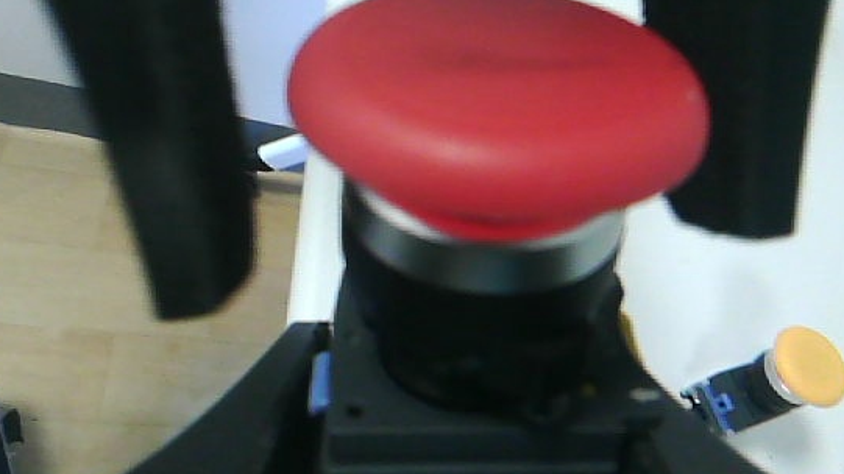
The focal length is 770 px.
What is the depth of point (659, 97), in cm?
6.2
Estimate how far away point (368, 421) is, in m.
0.08
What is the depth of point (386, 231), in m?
0.07
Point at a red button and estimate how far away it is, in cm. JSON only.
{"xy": [512, 114], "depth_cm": 5.8}
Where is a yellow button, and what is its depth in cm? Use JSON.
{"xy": [812, 367], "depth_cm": 35.4}
